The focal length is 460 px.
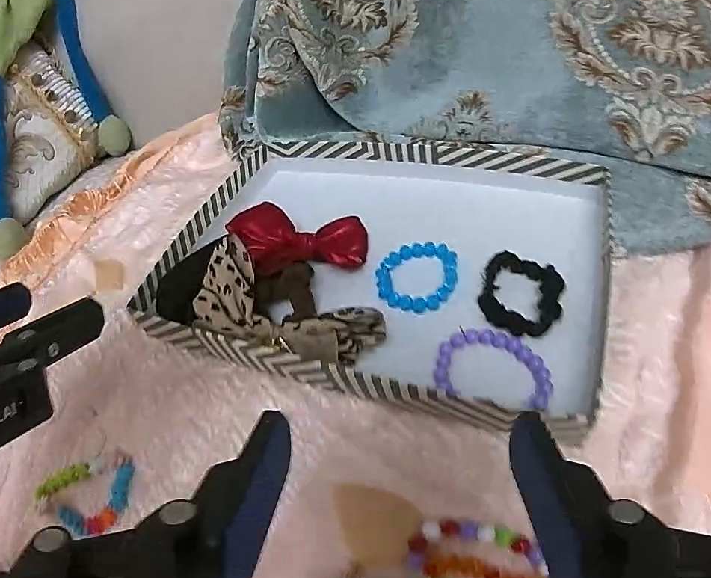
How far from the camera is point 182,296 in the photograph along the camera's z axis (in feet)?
1.040

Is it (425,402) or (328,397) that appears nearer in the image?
(425,402)

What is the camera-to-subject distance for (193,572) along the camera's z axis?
6.5cm

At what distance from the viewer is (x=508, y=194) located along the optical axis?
0.368m

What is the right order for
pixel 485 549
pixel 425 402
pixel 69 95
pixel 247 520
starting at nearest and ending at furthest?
pixel 247 520 → pixel 485 549 → pixel 425 402 → pixel 69 95

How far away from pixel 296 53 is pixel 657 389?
45.1 cm

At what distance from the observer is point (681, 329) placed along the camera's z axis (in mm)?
244

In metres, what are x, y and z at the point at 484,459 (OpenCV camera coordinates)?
(0.068, 0.091, 0.226)

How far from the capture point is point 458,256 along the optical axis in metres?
0.333

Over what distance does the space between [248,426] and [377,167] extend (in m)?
0.260

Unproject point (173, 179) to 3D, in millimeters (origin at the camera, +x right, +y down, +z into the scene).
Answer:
(-221, -132, 515)

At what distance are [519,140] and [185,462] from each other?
37.0 centimetres

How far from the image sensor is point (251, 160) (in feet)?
1.428

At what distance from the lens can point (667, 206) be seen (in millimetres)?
317

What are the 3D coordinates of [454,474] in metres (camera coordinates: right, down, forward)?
(0.051, 0.097, 0.224)

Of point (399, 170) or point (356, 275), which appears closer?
point (356, 275)

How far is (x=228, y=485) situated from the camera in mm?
85

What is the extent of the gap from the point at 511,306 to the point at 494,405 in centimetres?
9.6

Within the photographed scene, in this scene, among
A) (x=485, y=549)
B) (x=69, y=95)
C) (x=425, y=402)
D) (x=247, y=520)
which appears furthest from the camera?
(x=69, y=95)

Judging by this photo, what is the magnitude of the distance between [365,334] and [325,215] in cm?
14.9

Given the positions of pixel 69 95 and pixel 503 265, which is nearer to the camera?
pixel 503 265

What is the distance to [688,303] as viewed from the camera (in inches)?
10.08
